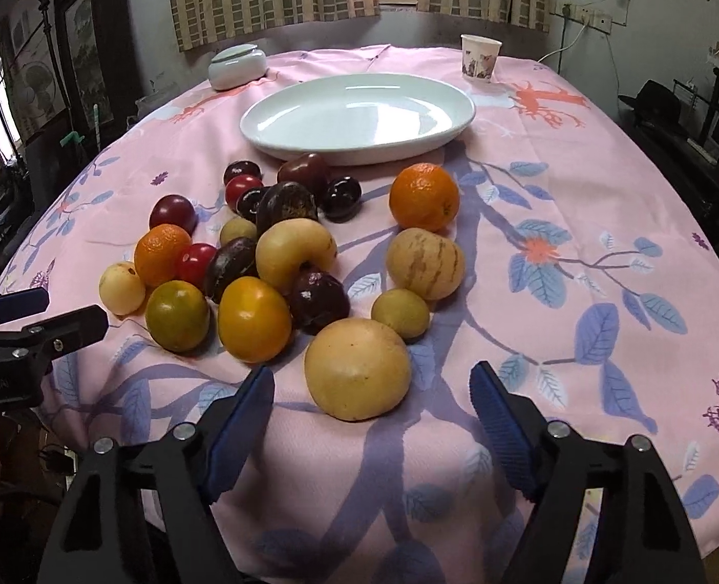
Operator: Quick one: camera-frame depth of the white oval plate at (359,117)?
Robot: Roughly 12.8 in
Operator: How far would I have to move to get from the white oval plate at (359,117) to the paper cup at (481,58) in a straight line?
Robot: Roughly 11.1 in
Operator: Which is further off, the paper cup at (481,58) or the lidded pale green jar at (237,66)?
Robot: The lidded pale green jar
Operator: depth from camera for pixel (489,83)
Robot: Roughly 16.0 in
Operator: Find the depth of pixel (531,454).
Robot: Roughly 2.5 in
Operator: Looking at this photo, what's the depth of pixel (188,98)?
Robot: Roughly 20.9 in
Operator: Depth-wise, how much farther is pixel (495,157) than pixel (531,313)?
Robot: Roughly 4.0 in
